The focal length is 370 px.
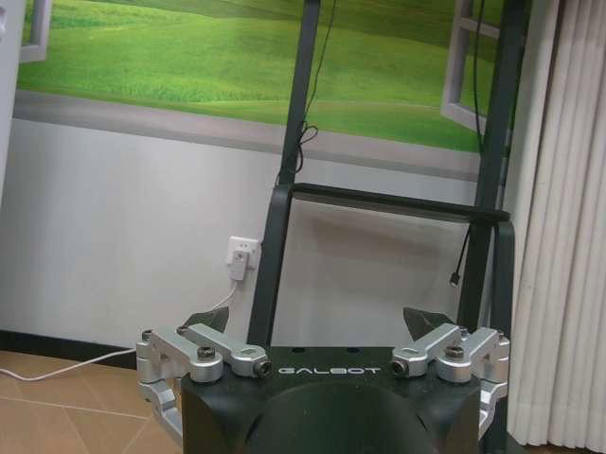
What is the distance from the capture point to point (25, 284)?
3.575 ft

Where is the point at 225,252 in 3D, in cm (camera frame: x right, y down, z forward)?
(-21.3, 6.5, 109.0)

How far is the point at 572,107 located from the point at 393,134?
0.446m

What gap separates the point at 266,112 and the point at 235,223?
1.109ft

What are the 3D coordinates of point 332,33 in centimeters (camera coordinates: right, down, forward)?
(10.0, -57.2, 107.2)

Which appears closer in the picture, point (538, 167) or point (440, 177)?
point (538, 167)

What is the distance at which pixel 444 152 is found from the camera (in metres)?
1.083

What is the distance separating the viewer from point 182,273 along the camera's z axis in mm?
1092

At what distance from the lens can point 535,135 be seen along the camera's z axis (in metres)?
0.944

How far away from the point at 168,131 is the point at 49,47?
1.380ft

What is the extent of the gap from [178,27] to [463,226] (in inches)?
39.97

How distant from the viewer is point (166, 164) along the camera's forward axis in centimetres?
108.1

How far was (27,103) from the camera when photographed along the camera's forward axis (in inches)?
42.26

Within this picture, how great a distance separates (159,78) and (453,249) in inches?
39.19

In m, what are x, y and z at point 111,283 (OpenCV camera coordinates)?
(-0.553, 0.158, 1.092)

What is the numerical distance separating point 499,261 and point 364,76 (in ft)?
2.076

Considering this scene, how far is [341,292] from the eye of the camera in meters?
1.096

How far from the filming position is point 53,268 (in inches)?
42.89

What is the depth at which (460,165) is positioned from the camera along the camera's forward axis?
3.557ft

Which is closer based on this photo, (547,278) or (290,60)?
(547,278)

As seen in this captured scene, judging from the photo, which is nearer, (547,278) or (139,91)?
(547,278)
